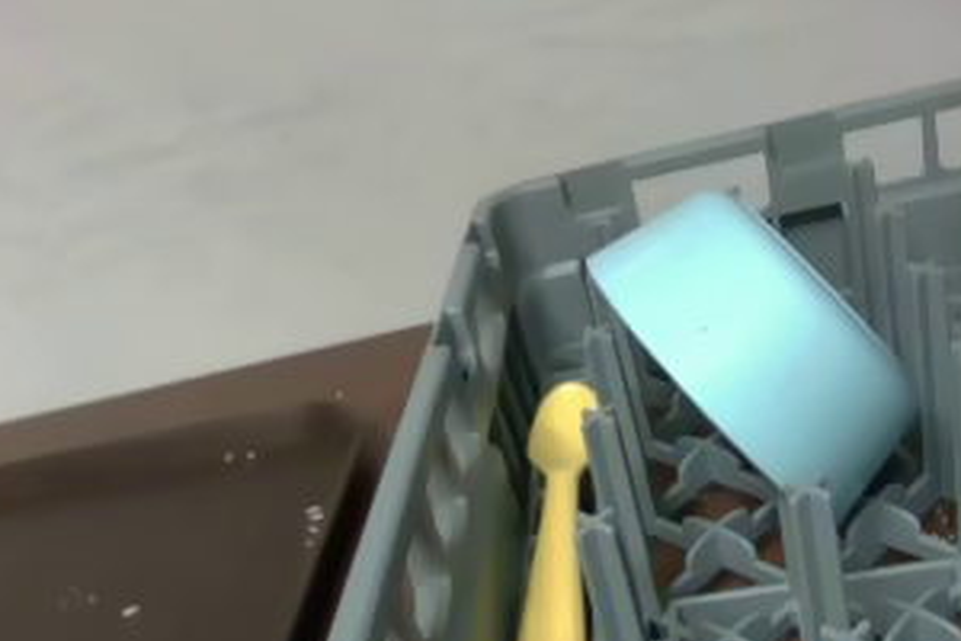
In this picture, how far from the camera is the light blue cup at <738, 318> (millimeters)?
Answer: 302 millimeters.
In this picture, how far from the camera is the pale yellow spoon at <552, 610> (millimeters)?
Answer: 336 millimeters.
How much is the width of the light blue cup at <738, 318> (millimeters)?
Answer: 53 millimeters.
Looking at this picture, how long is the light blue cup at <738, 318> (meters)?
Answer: 0.103 meters.
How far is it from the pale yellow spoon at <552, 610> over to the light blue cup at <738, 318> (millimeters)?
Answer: 110 millimeters.
